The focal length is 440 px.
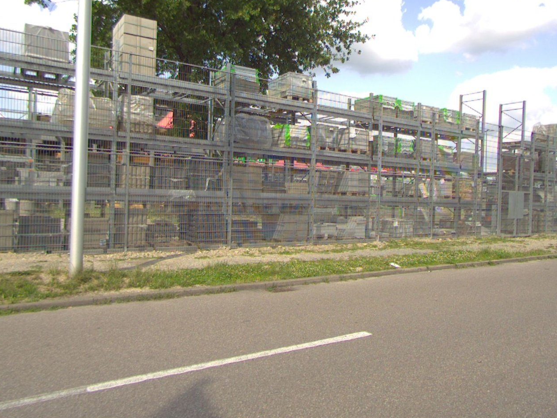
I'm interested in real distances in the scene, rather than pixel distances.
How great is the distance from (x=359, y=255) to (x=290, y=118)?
5.28 m

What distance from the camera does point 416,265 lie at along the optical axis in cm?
973

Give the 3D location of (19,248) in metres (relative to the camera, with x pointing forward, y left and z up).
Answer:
(8.58, 5.14, -0.75)

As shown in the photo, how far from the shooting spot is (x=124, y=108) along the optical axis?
31.7ft

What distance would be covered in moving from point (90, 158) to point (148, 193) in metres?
1.47

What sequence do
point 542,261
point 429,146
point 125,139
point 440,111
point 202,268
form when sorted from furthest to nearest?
point 440,111 → point 429,146 → point 542,261 → point 125,139 → point 202,268

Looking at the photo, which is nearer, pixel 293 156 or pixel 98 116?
pixel 98 116

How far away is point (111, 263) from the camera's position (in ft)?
23.3

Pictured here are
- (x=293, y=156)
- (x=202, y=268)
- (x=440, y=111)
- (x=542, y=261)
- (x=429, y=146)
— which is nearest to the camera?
(x=202, y=268)

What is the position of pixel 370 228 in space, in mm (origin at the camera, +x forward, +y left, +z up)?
(14389, -2994, -613)

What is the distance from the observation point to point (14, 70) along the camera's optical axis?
9.42 m

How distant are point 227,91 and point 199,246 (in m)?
3.91

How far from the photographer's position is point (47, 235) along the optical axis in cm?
871

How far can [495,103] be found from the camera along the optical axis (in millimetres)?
19689

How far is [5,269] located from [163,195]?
4.21 m

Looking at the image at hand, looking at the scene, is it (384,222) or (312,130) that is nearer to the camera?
(312,130)

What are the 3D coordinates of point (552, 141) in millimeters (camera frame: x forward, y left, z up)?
(20533, -12740, 3010)

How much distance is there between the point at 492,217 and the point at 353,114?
755cm

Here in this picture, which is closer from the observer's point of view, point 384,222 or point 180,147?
point 180,147

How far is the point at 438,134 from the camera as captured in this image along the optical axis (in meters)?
17.5

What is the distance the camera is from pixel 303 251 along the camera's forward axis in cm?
1070

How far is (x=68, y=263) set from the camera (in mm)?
6627

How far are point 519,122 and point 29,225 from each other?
1878cm
